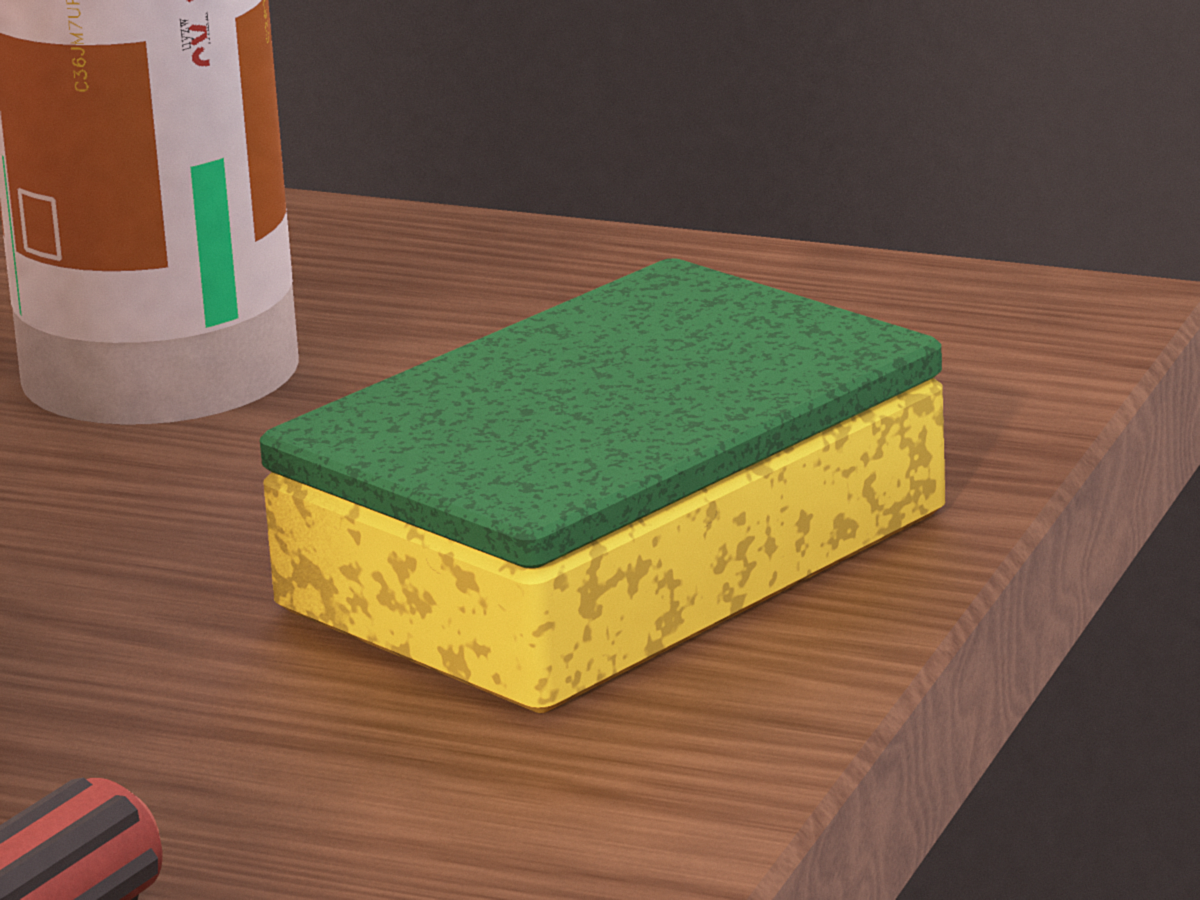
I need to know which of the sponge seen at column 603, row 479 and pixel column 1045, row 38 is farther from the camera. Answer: Pixel column 1045, row 38
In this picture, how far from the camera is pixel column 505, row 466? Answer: About 66.2cm
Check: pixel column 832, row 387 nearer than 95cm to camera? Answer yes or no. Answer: Yes
